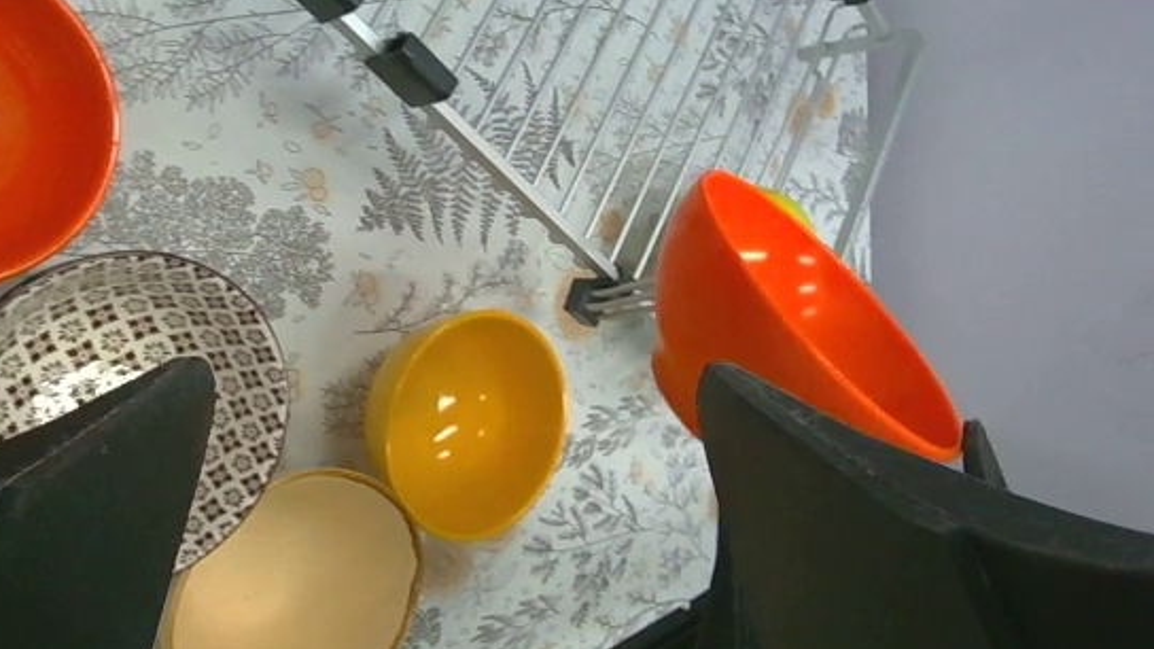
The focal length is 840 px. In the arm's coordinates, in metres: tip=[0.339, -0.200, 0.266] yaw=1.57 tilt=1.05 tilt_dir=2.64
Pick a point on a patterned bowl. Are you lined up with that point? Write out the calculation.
Patterned bowl: pixel (98, 321)
Going straight down, the gripper lands at: (95, 316)
Gap right in the image: about 0.002 m
Gap up in the image: about -0.002 m
Image right, in the arm's axes = (cos(yaw), sin(yaw)) = (cos(1.57), sin(1.57)) = (0.001, 1.000)
Image up, in the arm's axes = (-sin(yaw), cos(yaw)) = (-1.000, 0.001)
Move = gap right * image right + gap up * image up = 0.002 * (0.001, 1.000) + (-0.002) * (-1.000, 0.001) = (0.002, 0.002) m
Target = tip + move = (0.339, -0.200) + (0.002, 0.002) = (0.341, -0.198) m
Distance to move = sqrt(0.002^2 + 0.002^2) = 0.003 m
Lined up (within 0.02 m)? 0.003 < 0.02, so yes
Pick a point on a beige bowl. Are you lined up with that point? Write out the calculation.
Beige bowl: pixel (287, 624)
Going straight down, the gripper lands at: (95, 316)
Gap right in the image: about 0.089 m
Gap up in the image: about -0.146 m
Image right, in the arm's axes = (cos(yaw), sin(yaw)) = (cos(1.57), sin(1.57)) = (0.001, 1.000)
Image up, in the arm's axes = (-sin(yaw), cos(yaw)) = (-1.000, 0.001)
Move = gap right * image right + gap up * image up = 0.089 * (0.001, 1.000) + (-0.146) * (-1.000, 0.001) = (0.146, 0.089) m
Target = tip + move = (0.339, -0.200) + (0.146, 0.089) = (0.485, -0.111) m
Distance to move = sqrt(0.146^2 + 0.089^2) = 0.171 m
Lined up (within 0.02 m)? 0.171 >= 0.02, so no
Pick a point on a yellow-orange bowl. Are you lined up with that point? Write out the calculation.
Yellow-orange bowl: pixel (465, 412)
Going straight down, the gripper lands at: (95, 316)
Gap right in the image: about 0.186 m
Gap up in the image: about -0.056 m
Image right, in the arm's axes = (cos(yaw), sin(yaw)) = (cos(1.57), sin(1.57)) = (0.001, 1.000)
Image up, in the arm's axes = (-sin(yaw), cos(yaw)) = (-1.000, 0.001)
Move = gap right * image right + gap up * image up = 0.186 * (0.001, 1.000) + (-0.056) * (-1.000, 0.001) = (0.056, 0.186) m
Target = tip + move = (0.339, -0.200) + (0.056, 0.186) = (0.395, -0.014) m
Distance to move = sqrt(0.056^2 + 0.186^2) = 0.194 m
Lined up (within 0.02 m)? 0.194 >= 0.02, so no
